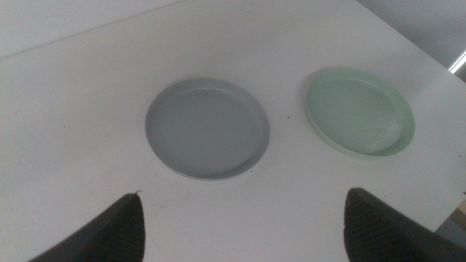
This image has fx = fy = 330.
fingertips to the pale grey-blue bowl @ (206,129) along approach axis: 37.2 centimetres.
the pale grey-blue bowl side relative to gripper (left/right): Left.
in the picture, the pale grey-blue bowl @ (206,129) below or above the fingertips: Above.
